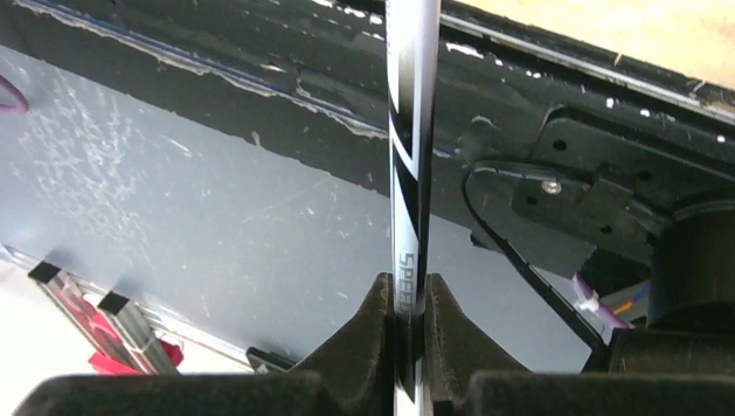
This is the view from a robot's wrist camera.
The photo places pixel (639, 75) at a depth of 20.2 centimetres.
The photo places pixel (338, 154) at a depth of 30.4 centimetres.
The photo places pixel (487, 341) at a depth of 9.0 centimetres.
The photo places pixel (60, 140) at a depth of 43.9 centimetres.
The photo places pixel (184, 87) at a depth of 32.0 centimetres.
